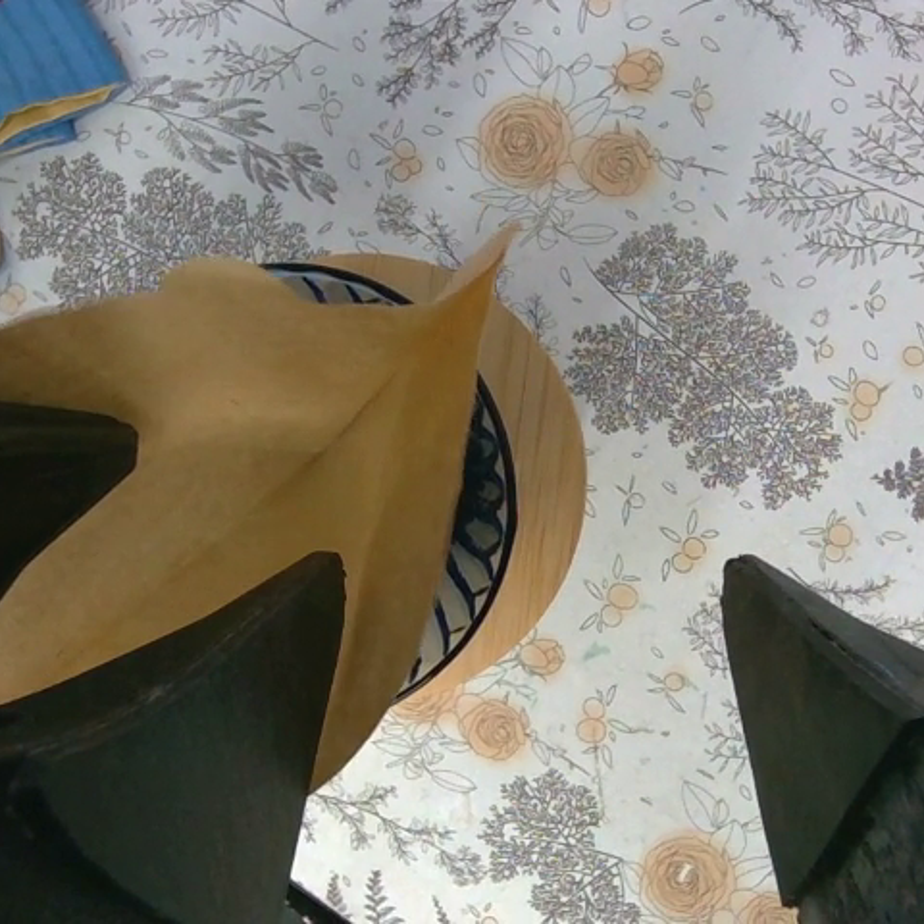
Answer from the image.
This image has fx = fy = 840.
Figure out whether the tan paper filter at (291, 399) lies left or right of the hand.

left

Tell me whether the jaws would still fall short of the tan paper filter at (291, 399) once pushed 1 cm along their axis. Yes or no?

yes

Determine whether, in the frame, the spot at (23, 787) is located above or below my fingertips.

below

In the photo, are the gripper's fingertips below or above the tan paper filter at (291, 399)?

below

